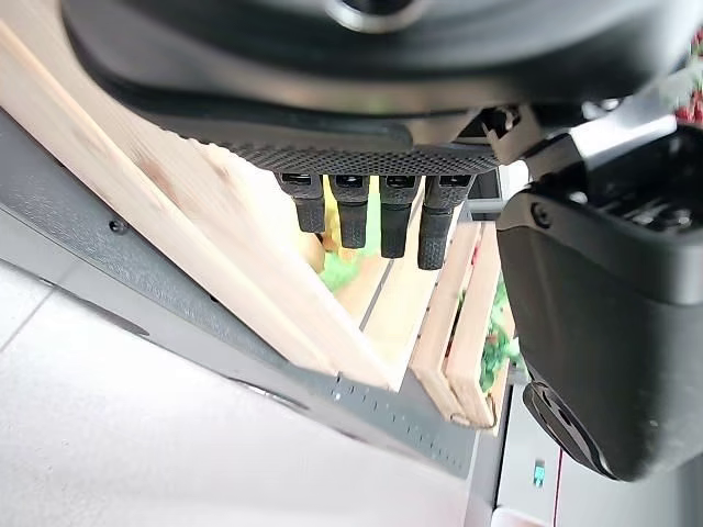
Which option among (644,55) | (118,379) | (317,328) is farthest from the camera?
(118,379)

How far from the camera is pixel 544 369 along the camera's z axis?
79mm

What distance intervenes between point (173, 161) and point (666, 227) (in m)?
0.185

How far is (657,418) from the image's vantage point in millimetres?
60

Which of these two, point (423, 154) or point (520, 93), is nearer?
point (520, 93)

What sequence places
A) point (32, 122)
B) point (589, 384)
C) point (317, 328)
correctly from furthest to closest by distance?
point (317, 328) → point (32, 122) → point (589, 384)

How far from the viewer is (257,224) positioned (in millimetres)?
176

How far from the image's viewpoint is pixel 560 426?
8.6 cm

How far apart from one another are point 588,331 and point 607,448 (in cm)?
3.1

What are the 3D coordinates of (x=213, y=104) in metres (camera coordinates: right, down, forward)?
(-0.025, -0.028, 0.054)

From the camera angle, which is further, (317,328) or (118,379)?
(118,379)

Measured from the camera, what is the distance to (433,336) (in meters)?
0.635

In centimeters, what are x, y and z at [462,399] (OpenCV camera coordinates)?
(17.9, 23.2, 62.5)

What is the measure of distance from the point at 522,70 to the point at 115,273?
27.2 centimetres

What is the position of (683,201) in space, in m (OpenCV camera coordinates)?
(0.049, -0.011, 0.051)

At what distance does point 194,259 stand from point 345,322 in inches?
4.54

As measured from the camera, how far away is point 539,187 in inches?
2.39

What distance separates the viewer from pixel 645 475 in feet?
0.227

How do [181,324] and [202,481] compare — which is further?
[202,481]

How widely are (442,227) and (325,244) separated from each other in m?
0.237

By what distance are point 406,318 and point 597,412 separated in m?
0.303

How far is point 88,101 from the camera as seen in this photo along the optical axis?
0.149 meters

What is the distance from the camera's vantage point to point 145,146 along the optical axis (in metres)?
0.159
